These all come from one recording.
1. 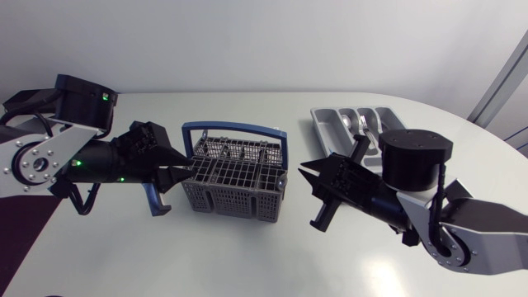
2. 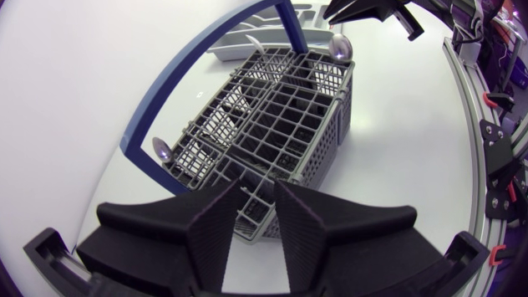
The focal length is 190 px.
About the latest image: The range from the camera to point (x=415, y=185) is 200 mm.
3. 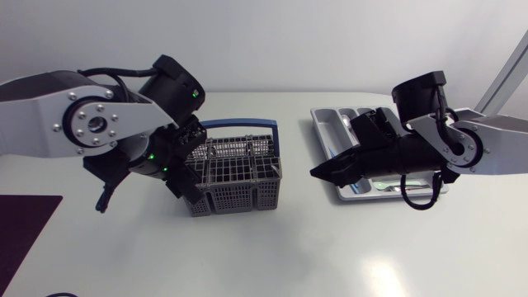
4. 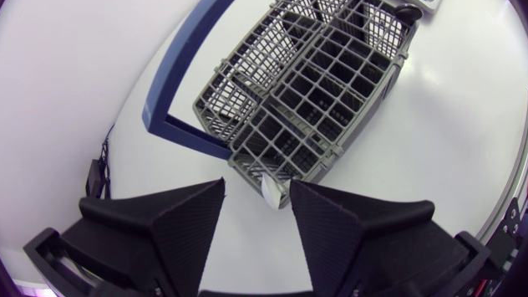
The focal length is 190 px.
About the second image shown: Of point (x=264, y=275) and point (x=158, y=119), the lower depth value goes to point (x=264, y=275).
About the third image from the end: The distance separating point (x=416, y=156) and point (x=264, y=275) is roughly 274 mm.
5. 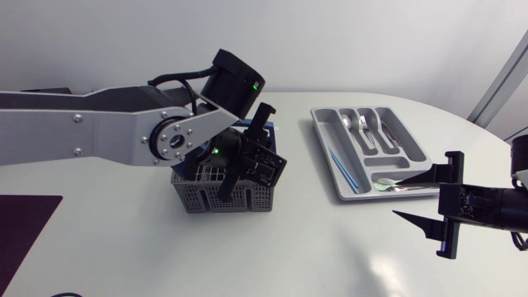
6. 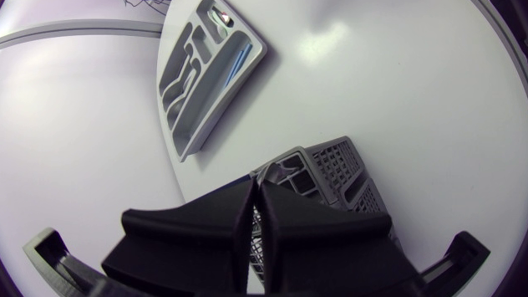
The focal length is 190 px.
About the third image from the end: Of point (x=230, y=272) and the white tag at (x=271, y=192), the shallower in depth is the white tag at (x=271, y=192).
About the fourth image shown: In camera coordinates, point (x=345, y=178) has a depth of 232 mm.
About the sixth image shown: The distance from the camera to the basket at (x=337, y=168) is 165 mm.
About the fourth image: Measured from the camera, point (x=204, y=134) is 143 mm away.
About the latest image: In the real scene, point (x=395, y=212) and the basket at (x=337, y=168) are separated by 124 mm, point to point.
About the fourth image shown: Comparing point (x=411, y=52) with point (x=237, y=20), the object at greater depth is point (x=237, y=20).
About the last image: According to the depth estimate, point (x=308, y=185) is 132 mm from the camera.
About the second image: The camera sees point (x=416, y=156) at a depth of 217 mm.
